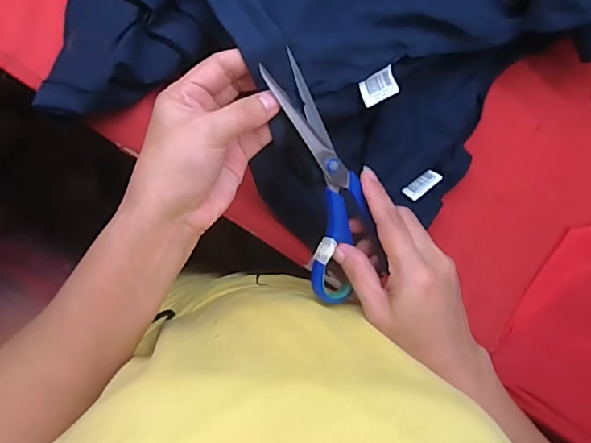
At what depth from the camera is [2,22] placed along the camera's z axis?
0.415 metres

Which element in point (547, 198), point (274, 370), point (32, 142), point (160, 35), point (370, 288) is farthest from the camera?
point (32, 142)

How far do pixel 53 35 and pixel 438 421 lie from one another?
42.7 centimetres

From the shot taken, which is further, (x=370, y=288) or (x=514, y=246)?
(x=514, y=246)

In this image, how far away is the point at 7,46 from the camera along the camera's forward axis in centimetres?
41.7

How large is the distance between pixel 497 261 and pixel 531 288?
43mm

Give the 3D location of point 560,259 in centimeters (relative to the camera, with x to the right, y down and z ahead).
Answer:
(25.5, 3.7, 46.1)

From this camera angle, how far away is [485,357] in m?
0.338

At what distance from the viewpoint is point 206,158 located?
0.279 m

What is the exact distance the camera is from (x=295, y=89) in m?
0.303

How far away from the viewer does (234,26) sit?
0.301 meters

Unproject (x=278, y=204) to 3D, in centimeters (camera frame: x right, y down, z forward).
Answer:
(-1.6, -1.6, 43.2)

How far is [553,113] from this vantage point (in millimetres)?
451

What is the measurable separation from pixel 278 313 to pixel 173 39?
0.242 metres

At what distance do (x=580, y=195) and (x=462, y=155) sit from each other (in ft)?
0.425

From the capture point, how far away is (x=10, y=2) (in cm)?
41.3

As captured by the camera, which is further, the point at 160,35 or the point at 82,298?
the point at 160,35

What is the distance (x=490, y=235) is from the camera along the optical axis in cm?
46.4

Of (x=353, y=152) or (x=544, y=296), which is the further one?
(x=544, y=296)

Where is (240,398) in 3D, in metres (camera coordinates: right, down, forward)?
(-0.028, 0.091, 0.247)

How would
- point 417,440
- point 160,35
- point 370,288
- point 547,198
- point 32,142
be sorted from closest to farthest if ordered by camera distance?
point 417,440 < point 370,288 < point 160,35 < point 547,198 < point 32,142

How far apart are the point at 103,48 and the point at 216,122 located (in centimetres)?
18.2

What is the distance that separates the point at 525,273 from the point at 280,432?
1.082 ft
